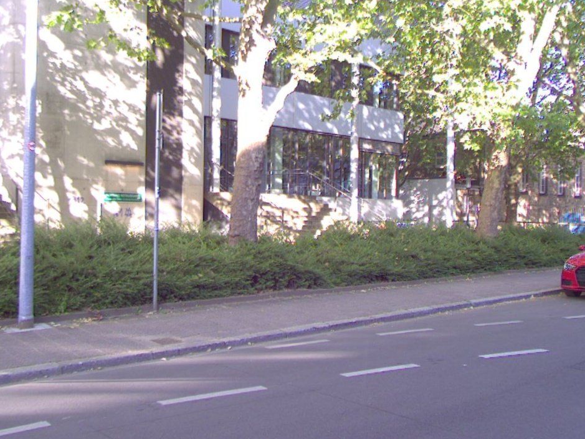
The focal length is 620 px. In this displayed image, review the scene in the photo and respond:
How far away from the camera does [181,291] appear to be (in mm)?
9740

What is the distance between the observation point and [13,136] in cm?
1589

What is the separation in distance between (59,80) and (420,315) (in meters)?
11.5

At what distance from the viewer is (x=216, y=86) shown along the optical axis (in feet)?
69.9

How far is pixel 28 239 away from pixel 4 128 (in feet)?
28.7

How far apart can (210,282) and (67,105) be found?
8903 mm

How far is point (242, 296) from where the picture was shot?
34.3 ft

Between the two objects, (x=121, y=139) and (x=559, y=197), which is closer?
(x=121, y=139)

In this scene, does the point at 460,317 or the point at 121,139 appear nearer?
the point at 460,317

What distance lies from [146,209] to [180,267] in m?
8.71

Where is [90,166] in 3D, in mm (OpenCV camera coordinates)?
(-5707, -1435, 16976)

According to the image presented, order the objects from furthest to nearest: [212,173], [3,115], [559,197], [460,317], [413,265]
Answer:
1. [559,197]
2. [212,173]
3. [3,115]
4. [413,265]
5. [460,317]

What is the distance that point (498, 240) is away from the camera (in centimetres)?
1708

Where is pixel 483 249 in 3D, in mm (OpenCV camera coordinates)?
(4847, 737, 16363)

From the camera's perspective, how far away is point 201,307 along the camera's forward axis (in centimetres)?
955

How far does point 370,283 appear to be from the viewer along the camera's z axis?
12.9m

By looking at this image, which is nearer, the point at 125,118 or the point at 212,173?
the point at 125,118

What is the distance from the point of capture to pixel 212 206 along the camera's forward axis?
20.8 metres

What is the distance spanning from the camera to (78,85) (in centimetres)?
1671

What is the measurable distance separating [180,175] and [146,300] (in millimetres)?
10212

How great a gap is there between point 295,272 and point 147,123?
28.7ft

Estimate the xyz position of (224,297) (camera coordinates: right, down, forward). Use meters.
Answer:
(-1.14, 1.25, 10.21)

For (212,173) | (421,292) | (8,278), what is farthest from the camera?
(212,173)
